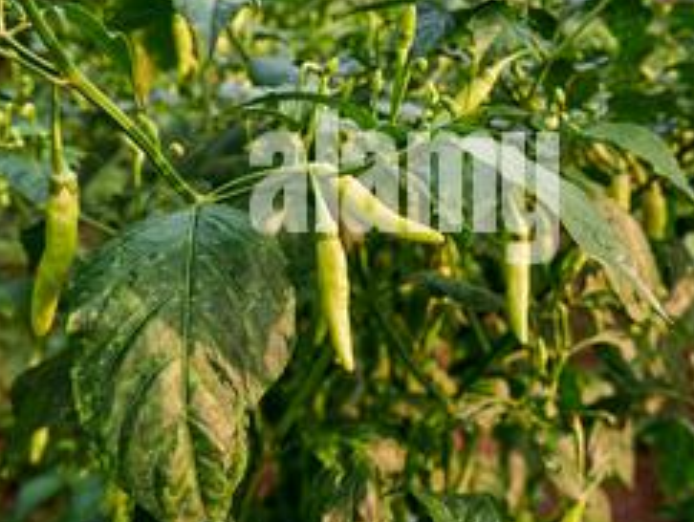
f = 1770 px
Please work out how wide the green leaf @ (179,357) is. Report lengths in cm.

Roughly 5.0cm.

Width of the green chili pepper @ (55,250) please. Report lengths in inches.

About 0.3in.

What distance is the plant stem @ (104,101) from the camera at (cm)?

That's 44.8cm.

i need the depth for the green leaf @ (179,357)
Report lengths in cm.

It's 42.1cm away.

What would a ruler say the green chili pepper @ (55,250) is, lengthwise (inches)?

I'd guess 1.8in.

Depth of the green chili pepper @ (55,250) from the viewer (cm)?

That's 48.0cm.

